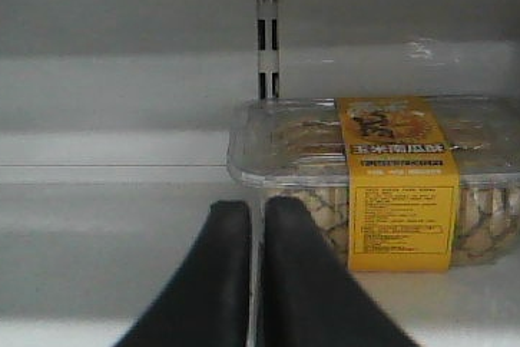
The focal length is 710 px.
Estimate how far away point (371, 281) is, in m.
0.524
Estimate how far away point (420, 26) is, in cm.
62.4
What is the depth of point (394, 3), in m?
0.620
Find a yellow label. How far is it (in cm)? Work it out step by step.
Pixel: (404, 182)
Opposite edges: (350, 187), (458, 179)
Span in pixels = √((458 - 350)² + (187 - 179)²) = 108 px
Real span ≈ 7.4 cm
Depth = focal length · real span / span in pixels = 710 · 7.4 / 108 = 48.6 cm
